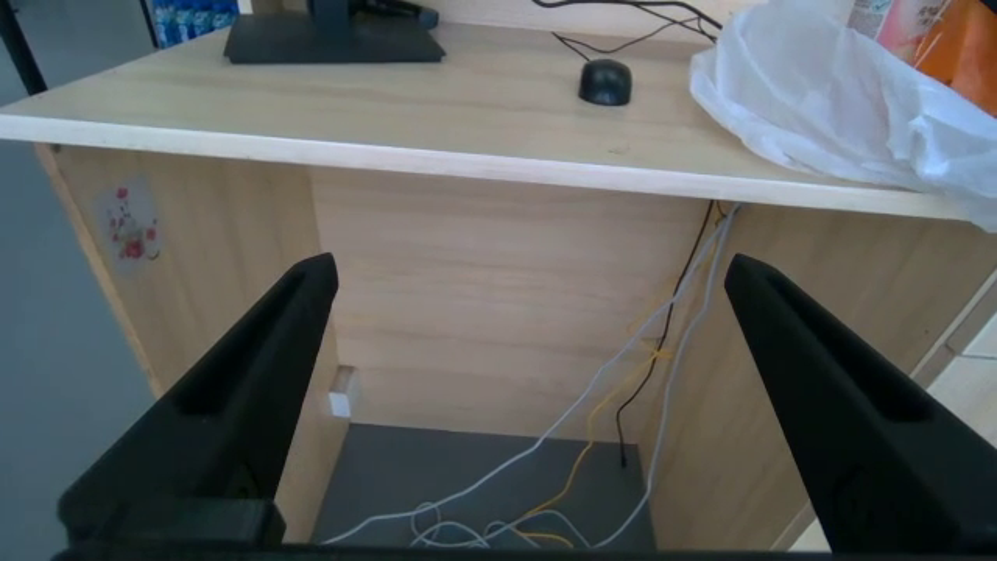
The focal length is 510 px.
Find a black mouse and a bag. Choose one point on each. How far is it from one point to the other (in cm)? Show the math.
Black mouse: at (608, 78), depth ~ 49.9 cm
Bag: at (826, 103), depth ~ 37.0 cm
Offset in the image plane ~ 15.1 cm
Depth offset = 49.9 - 37.0 = 12.9 cm
Total distance = sqrt(offset in the image plane**2 + depth offset**2) = sqrt(15.1**2 + 12.9**2) = 19.9 cm
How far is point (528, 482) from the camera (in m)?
1.256
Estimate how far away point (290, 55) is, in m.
0.538
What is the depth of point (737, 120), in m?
0.423
